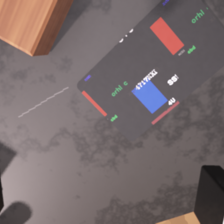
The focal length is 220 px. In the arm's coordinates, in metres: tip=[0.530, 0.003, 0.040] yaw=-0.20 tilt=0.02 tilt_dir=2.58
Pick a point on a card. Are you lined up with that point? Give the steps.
Card: at (158, 65)
Where the gripper would land: (100, 131)
Gap right in the image: about 0.034 m
Gap up in the image: about 0.045 m
Image right, in the arm's axes = (cos(yaw), sin(yaw)) = (cos(-0.20), sin(-0.20)) = (0.980, -0.199)
Image up, in the arm's axes = (-sin(yaw), cos(yaw)) = (0.199, 0.980)
Move = gap right * image right + gap up * image up = 0.034 * (0.980, -0.199) + 0.045 * (0.199, 0.980) = (0.042, 0.037) m
Target = tip + move = (0.530, 0.003) + (0.042, 0.037) = (0.572, 0.040) m
Distance to move = sqrt(0.042^2 + 0.037^2) = 0.056 m
Lined up (within 0.02 m)? 0.056 >= 0.02, so no
